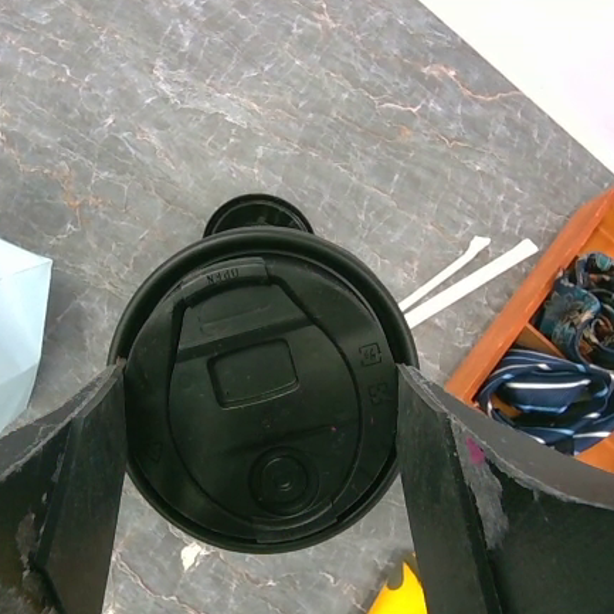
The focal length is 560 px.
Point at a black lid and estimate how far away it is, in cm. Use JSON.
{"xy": [263, 343], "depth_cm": 14.2}
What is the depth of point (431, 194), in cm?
50.8
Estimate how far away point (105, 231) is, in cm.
44.3
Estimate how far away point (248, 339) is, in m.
0.14
